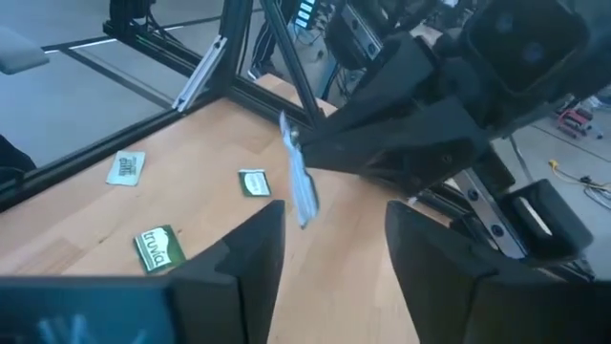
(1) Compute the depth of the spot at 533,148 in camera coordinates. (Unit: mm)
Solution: 3560 millimetres
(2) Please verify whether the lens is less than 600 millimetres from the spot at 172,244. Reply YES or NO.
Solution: YES
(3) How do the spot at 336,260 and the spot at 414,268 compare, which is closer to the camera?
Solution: The spot at 414,268
